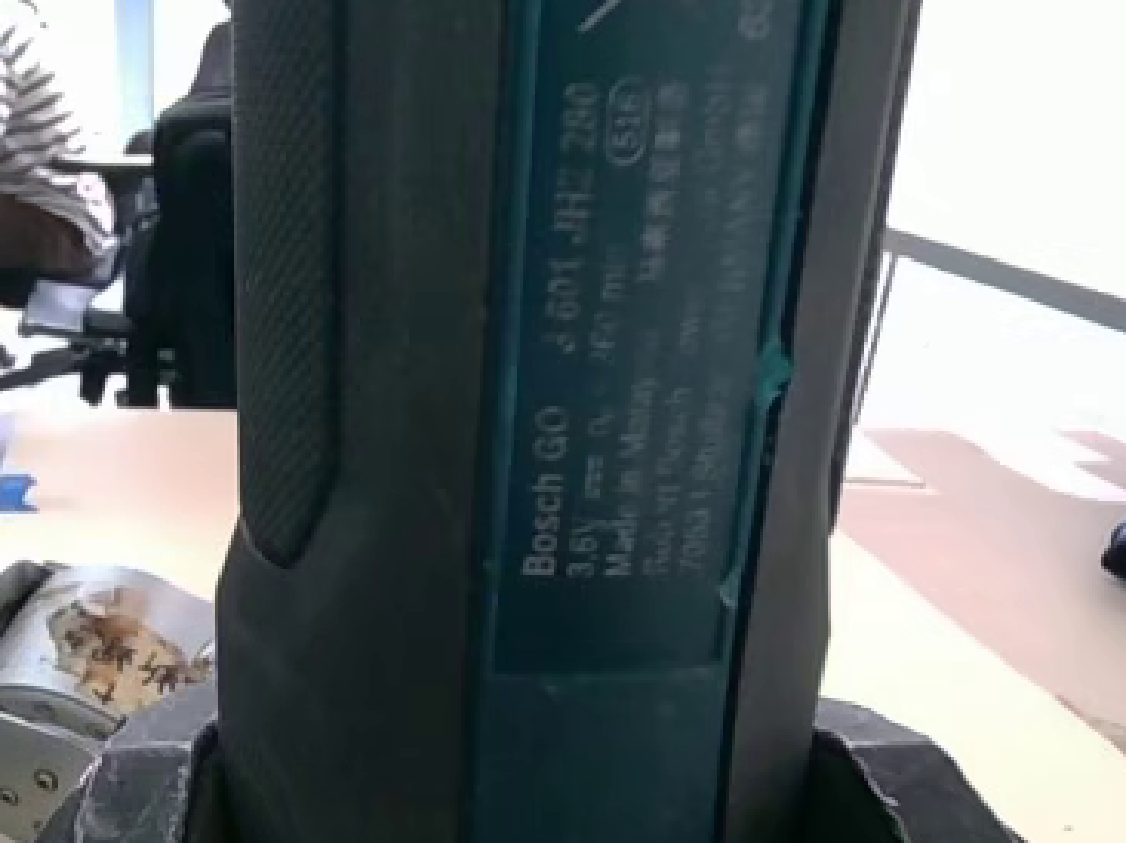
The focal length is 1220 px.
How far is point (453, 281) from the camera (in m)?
0.06
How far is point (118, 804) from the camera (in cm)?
7.0
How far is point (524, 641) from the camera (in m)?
0.06
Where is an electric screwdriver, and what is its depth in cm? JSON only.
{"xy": [570, 96], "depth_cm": 5.6}
